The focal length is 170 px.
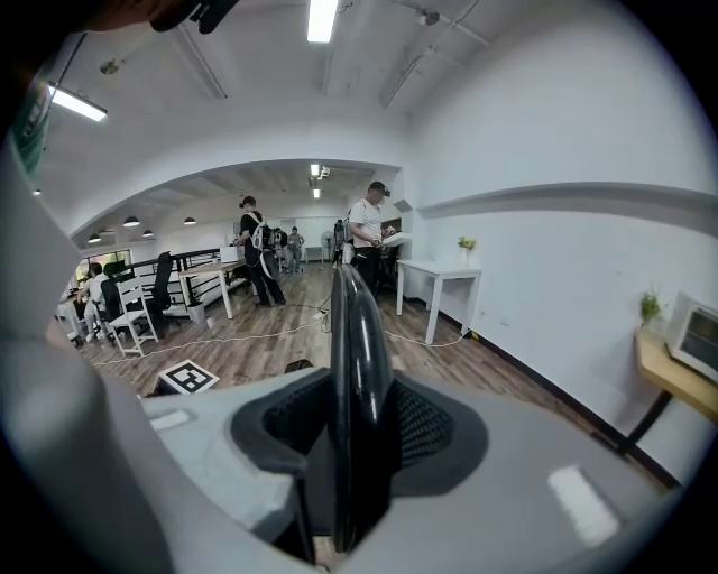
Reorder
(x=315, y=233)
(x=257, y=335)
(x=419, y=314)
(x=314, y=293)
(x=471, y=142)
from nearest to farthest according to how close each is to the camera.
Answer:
(x=471, y=142) → (x=257, y=335) → (x=419, y=314) → (x=314, y=293) → (x=315, y=233)

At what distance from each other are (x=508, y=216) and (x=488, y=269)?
1.798 feet

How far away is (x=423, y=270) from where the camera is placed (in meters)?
1.609

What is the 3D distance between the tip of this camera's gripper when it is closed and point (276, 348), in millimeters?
1817

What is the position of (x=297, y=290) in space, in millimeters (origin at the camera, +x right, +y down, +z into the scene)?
(-1358, 118, 3575)

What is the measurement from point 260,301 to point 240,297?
0.878 metres

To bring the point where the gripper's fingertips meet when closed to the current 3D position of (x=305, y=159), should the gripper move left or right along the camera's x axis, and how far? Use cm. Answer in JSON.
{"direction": "left", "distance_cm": 76.2}

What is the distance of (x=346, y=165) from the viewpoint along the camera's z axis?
2.312 meters

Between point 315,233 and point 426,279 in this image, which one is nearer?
point 426,279

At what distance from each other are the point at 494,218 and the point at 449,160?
889 millimetres

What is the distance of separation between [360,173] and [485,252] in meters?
4.582

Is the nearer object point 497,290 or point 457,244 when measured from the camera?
point 497,290

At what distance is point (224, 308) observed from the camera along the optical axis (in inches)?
98.68

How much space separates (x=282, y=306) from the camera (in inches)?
105.12

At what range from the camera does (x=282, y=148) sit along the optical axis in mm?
1853

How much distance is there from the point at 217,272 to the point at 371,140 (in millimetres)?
2967

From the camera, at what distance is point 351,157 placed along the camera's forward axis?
83.33 inches

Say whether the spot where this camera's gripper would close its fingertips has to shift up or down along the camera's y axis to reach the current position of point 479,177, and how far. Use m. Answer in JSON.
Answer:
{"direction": "up", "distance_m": 1.103}

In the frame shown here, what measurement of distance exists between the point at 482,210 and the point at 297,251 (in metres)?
5.461

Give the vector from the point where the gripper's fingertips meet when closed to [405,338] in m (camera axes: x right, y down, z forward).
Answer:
(0.513, 0.528, 1.683)

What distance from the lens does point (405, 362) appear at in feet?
4.607

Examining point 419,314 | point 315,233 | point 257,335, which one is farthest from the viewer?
point 315,233

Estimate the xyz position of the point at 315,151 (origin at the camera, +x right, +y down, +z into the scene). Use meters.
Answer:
(-0.621, -1.892, 1.982)

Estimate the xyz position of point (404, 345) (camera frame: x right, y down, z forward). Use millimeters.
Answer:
(458, 621, 1652)

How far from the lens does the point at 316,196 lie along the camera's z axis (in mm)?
5681

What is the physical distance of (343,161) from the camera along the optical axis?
7.154ft

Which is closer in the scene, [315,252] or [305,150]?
[305,150]
